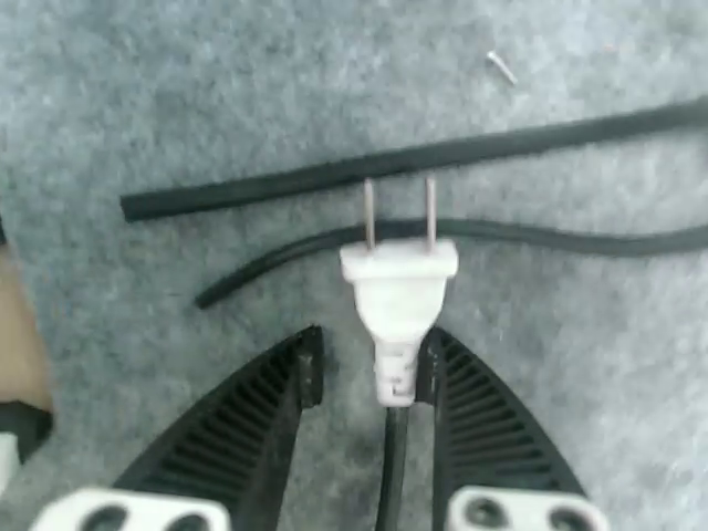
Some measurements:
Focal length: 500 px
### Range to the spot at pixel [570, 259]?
11.9cm

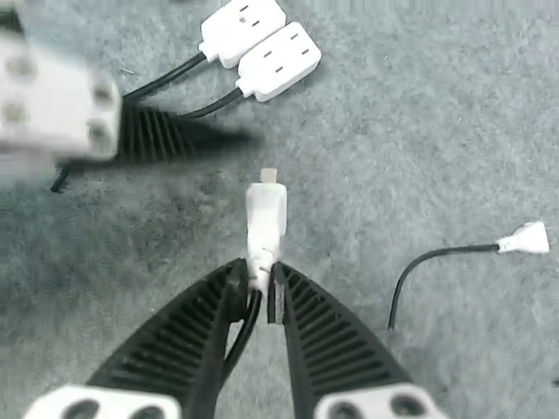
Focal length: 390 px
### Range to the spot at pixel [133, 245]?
23.4cm

